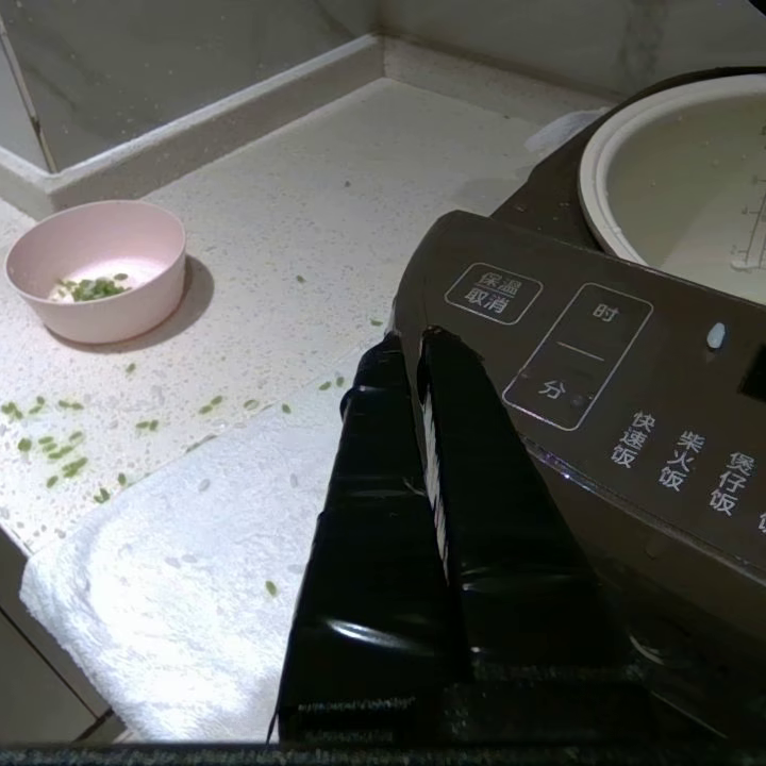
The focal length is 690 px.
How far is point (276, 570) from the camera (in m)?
0.332
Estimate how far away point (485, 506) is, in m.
0.088
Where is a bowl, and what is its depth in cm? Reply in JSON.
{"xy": [97, 270], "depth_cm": 50.7}
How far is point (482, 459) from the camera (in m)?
0.097
